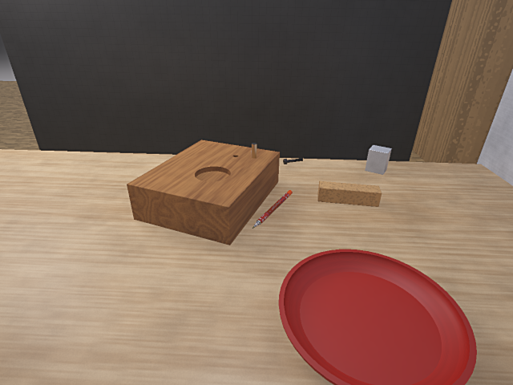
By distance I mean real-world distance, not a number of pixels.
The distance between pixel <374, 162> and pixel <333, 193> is 152 millimeters.
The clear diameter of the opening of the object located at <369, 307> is 156 millimeters.
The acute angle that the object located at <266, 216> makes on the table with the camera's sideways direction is 60°.
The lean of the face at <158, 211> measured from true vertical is 0°.
